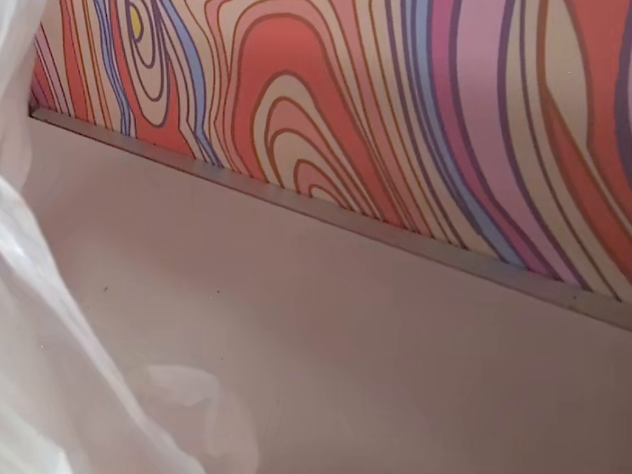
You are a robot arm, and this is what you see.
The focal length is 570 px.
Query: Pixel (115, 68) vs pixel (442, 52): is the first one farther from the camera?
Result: yes
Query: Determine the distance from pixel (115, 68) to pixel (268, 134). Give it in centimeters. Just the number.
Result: 21.2
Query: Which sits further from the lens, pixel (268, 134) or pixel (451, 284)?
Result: pixel (268, 134)
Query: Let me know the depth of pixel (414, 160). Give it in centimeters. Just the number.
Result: 53.7
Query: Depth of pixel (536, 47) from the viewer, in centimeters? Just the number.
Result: 45.0
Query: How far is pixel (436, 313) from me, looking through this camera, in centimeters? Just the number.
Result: 49.3
